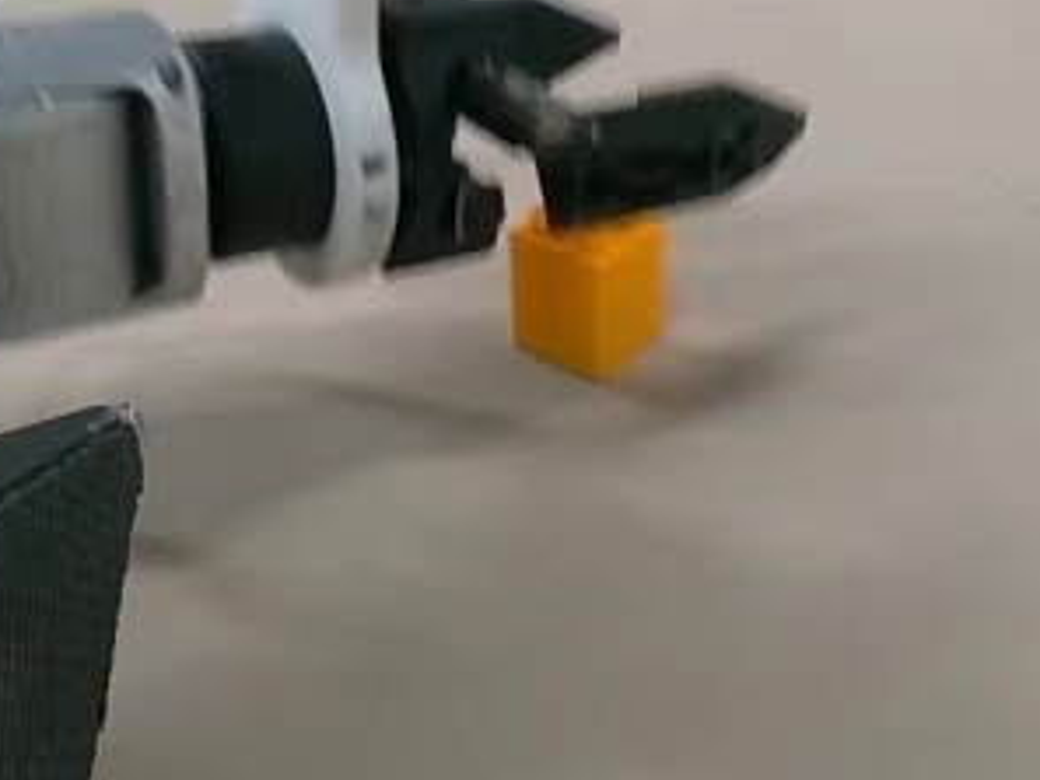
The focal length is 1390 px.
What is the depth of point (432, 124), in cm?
30.6
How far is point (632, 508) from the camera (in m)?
0.32
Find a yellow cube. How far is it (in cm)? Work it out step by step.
Position in the image: (590, 288)
Endpoints: (516, 295), (667, 295)
Size in pixels = 667 − 516 = 151 px
Actual size ≈ 4.0 cm
Distance from the camera = focal length × actual size / size in pixels = 1390 × 4.0 / 151 = 36.8 cm
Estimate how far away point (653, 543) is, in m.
0.31
